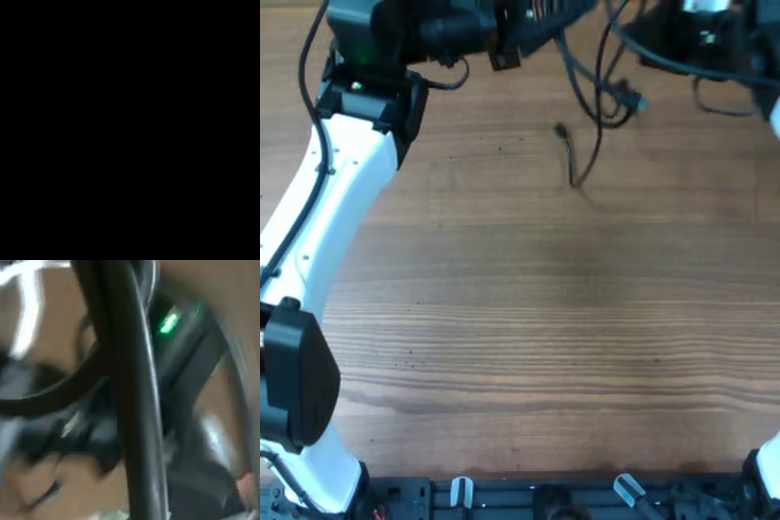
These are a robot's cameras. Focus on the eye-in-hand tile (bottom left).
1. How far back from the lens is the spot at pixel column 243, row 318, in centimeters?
Somewhere near 78.4 cm.
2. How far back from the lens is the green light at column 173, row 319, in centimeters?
Somewhere near 20.4 cm.
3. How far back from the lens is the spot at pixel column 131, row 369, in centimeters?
Somewhere near 6.6 cm.
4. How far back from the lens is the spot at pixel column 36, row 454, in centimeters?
Somewhere near 21.2 cm.
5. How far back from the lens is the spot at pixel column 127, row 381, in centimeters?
Somewhere near 6.6 cm.
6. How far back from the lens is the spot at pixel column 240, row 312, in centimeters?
Somewhere near 78.1 cm.
